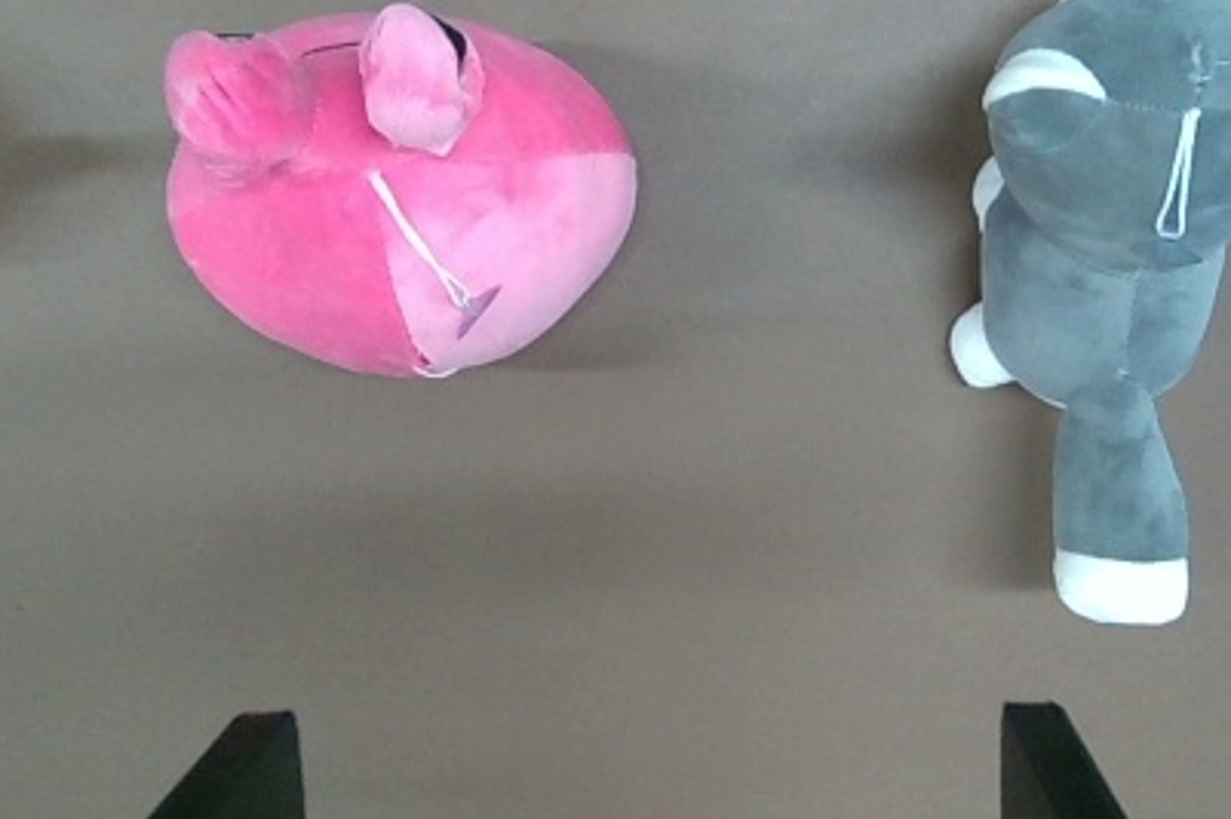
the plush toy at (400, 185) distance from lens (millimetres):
414
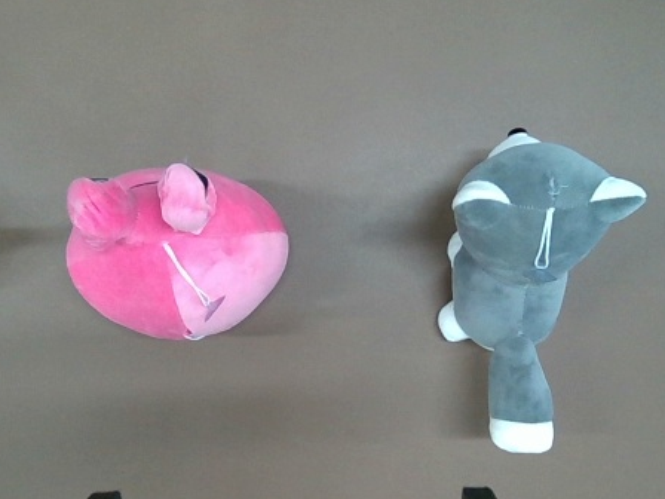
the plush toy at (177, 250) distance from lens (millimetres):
424
